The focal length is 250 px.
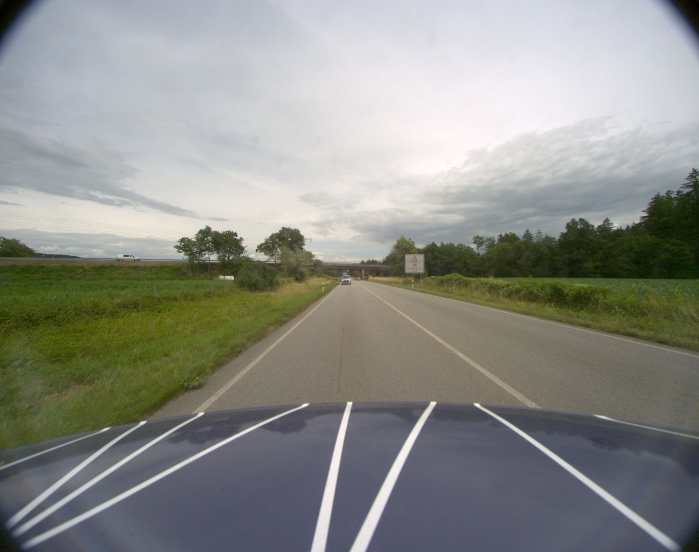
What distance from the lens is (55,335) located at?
7.60 metres

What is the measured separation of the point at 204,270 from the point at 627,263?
124882 mm

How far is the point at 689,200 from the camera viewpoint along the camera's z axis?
66.8 metres

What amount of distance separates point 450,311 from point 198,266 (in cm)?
7854

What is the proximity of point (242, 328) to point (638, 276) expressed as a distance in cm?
10886

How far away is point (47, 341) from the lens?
7.35m

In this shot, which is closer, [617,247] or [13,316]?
[13,316]

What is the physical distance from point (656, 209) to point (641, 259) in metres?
22.1

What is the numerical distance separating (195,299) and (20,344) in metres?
9.78

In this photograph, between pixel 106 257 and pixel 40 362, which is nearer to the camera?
pixel 40 362

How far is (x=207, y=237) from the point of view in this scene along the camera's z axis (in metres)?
72.1

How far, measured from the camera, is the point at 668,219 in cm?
7251

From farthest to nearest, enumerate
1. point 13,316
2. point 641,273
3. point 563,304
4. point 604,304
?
point 641,273 > point 563,304 > point 604,304 > point 13,316

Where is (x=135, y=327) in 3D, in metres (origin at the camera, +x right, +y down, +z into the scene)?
(-8.02, 1.93, 9.26)

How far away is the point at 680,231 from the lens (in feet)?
221

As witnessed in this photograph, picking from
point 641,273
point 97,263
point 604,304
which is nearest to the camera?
point 604,304

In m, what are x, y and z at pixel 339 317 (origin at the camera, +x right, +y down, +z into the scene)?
(-0.38, 1.70, 10.12)

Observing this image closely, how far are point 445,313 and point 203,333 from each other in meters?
9.29

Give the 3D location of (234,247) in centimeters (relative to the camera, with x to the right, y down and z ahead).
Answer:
(-3384, -849, 7333)

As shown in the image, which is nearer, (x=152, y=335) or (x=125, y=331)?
(x=152, y=335)

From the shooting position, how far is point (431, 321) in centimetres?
870

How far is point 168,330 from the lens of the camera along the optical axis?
9.02m

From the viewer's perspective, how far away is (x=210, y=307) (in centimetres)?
1443
